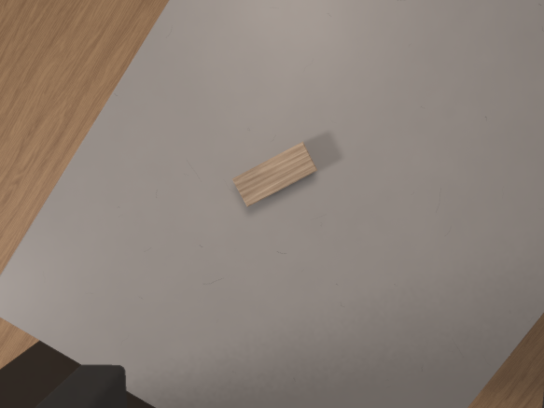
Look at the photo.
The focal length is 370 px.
From the hand's current position, the spot at (355,5) is to the right.
In the eye-in-hand camera, the up/down gap between the gripper's aim and the block is 4.5 cm up.
The depth at the block is 35.7 cm.
Depth-wise, along the approach, the spot at (355,5) lies in front of the fingers by 30.1 cm.
Viewed through the wrist-mounted camera, the spot at (355,5) is displaced vertically from the gripper's boresight by 20.6 cm up.
